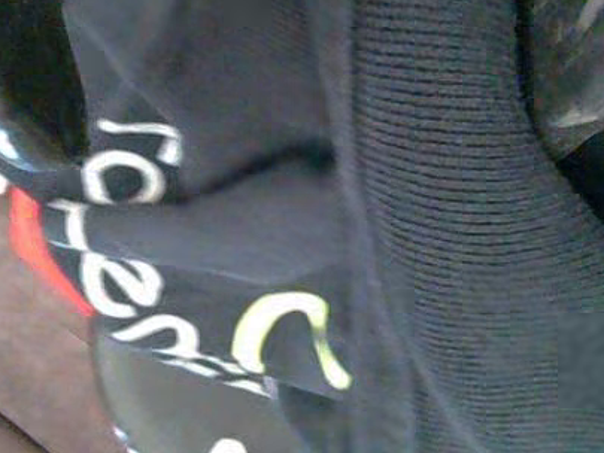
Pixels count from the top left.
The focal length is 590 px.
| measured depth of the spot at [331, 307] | 14.5 centimetres |
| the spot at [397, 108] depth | 8.4 centimetres |
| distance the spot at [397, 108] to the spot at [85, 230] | 12.1 centimetres |
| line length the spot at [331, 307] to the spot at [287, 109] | 5.3 centimetres |
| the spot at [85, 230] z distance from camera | 17.5 centimetres |
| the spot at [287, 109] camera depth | 11.5 centimetres |
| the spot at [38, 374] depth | 88.0 centimetres |
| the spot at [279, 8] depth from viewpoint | 10.5 centimetres |
